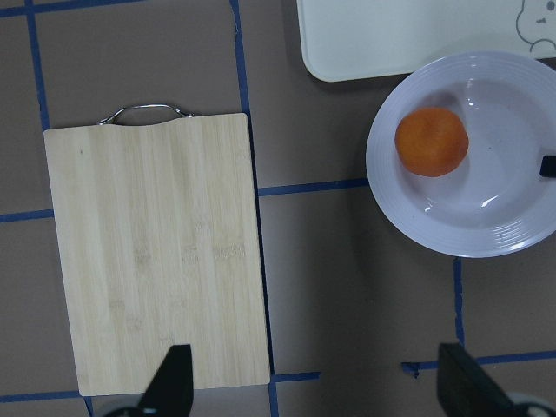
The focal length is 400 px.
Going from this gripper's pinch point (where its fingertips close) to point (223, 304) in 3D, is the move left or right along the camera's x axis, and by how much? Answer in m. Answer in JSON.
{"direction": "left", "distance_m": 0.082}

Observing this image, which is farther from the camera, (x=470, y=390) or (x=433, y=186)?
(x=433, y=186)

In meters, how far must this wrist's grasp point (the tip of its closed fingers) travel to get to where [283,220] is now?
0.336

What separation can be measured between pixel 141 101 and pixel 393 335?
0.423 m

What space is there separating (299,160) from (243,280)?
16.0cm

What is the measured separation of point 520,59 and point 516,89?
32 millimetres

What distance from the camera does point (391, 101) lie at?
1.461 feet

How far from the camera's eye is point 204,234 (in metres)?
0.482

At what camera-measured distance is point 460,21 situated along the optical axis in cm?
46.4

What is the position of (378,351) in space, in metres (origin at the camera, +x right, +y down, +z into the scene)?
(0.124, 0.178, 0.508)

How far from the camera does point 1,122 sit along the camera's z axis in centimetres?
48.5

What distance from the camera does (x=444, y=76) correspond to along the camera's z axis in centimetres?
44.3

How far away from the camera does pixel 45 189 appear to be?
0.493m

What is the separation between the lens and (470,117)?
18.48 inches

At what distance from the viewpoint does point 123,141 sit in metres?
0.475

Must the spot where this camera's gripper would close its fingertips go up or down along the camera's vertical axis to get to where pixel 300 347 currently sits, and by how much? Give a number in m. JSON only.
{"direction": "down", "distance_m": 0.116}

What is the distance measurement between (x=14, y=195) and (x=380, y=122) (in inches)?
17.66

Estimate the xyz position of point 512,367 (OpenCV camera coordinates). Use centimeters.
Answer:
(29.4, 19.9, 50.8)

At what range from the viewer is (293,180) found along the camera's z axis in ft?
1.602

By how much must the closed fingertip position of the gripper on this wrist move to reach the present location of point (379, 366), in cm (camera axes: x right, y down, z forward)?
(11.3, 14.0, 35.0)

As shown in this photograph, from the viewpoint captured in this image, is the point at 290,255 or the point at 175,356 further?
the point at 290,255

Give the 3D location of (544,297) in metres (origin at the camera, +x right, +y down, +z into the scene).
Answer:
(0.327, 0.108, 0.498)

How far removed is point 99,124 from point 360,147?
31.4 cm

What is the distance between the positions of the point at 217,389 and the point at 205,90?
0.374m

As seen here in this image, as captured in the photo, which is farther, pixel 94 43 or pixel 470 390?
pixel 94 43
